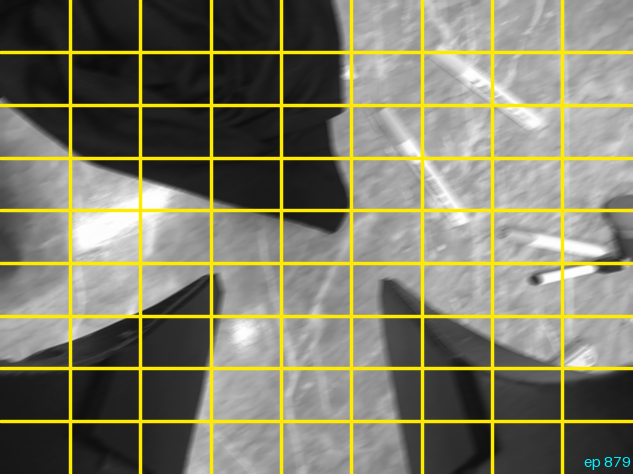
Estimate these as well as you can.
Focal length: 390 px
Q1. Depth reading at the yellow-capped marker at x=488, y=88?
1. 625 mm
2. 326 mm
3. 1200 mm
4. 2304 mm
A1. 2

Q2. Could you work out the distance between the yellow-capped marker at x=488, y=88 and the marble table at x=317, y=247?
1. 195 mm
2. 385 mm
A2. 1

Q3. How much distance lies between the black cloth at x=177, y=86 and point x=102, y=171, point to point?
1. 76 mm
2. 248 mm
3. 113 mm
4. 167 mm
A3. 1

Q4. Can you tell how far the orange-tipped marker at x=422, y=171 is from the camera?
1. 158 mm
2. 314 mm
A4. 2

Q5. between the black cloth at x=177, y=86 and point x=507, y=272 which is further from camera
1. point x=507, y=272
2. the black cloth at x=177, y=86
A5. 1

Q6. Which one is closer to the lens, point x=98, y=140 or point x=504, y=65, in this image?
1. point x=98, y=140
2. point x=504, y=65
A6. 1

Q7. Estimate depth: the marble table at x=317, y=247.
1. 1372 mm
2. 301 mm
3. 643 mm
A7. 2

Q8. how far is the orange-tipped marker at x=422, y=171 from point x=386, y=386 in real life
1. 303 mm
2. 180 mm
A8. 2

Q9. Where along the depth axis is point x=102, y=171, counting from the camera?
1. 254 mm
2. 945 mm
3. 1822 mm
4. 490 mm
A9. 1

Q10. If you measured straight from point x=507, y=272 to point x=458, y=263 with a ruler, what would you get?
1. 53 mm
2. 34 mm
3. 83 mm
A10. 1

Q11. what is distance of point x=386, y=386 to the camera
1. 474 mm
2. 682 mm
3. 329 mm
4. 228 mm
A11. 3

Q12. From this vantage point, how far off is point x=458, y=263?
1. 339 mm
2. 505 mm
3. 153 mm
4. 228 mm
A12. 1

